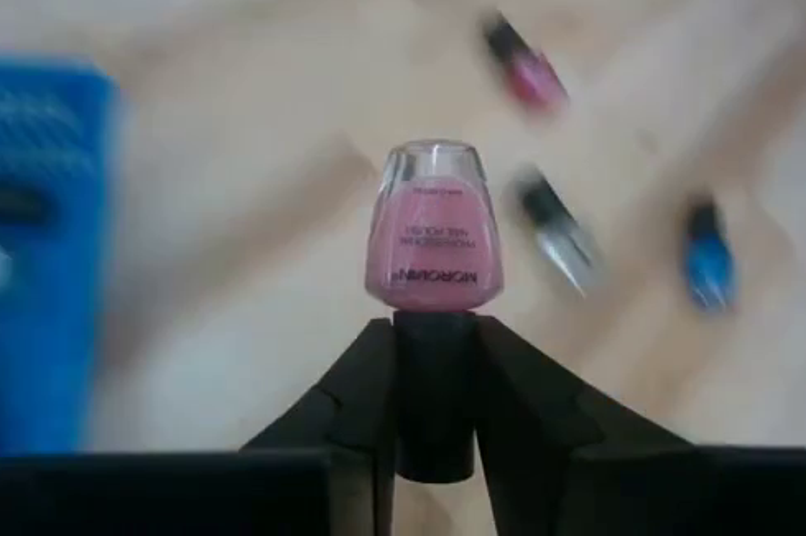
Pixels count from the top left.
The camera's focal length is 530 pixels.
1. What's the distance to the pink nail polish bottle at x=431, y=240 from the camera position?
Approximately 0.095 m.
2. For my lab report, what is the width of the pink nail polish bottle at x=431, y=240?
Approximately 0.023 m.
